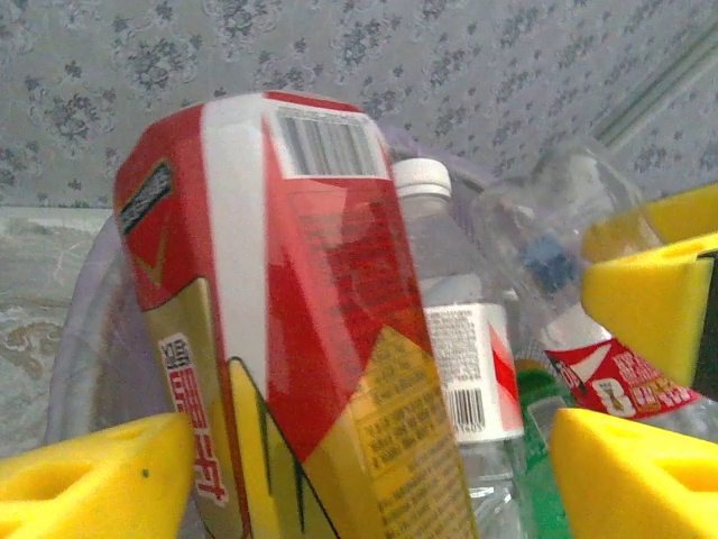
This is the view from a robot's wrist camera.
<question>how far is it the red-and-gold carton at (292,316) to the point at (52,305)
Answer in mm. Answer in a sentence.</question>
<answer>distance from the red-and-gold carton at (292,316) to the point at (52,305) is roughly 387 millimeters</answer>
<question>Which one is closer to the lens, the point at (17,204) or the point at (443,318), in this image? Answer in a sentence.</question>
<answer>Of the point at (17,204) and the point at (443,318), the shallower in depth is the point at (443,318).</answer>
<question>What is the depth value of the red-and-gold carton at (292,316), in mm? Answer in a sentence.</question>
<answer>From where the picture was taken, the red-and-gold carton at (292,316) is about 85 millimeters away.</answer>
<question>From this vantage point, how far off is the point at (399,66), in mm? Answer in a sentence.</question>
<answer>The point at (399,66) sits 463 millimeters from the camera.</answer>
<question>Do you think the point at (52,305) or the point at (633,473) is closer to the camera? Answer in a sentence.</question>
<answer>Out of the point at (52,305) and the point at (633,473), closest to the camera is the point at (633,473).</answer>
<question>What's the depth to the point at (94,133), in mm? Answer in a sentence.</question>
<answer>In camera coordinates, the point at (94,133) has a depth of 395 millimeters.</answer>
